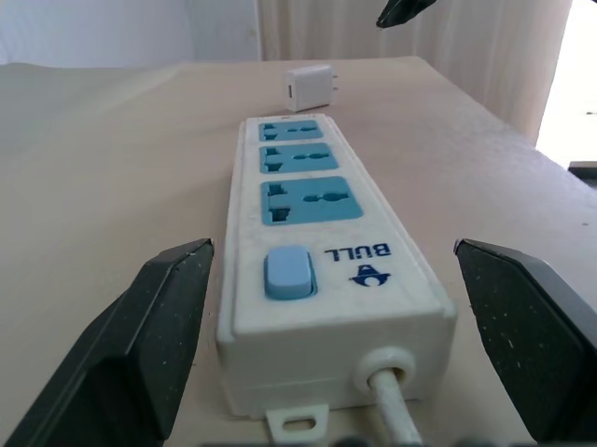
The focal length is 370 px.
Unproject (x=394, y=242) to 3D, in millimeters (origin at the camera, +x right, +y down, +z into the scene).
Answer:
(28, 5, 111)

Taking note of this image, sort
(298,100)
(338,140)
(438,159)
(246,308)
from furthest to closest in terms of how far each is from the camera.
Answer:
(298,100), (438,159), (338,140), (246,308)

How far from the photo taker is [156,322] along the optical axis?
0.210 feet

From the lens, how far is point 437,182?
223mm

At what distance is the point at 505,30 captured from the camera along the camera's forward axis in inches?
42.10

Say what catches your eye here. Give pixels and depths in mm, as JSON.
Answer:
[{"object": "white charger", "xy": [310, 87], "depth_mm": 345}, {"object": "power strip", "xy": [317, 271], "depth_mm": 100}]

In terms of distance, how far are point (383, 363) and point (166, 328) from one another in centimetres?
5.2

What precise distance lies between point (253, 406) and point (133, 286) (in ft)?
0.157

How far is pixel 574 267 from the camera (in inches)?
5.86

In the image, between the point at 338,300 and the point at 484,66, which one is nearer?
the point at 338,300

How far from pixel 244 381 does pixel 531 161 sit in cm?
23.7

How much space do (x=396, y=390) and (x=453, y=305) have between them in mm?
24

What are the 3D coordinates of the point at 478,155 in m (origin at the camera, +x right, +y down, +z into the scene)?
(0.124, -0.048, 0.254)

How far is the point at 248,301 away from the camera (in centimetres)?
8.9

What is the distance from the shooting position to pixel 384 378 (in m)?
0.088

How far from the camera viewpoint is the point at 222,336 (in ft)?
0.274

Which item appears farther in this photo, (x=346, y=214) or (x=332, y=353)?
(x=346, y=214)

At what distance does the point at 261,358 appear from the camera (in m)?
0.087
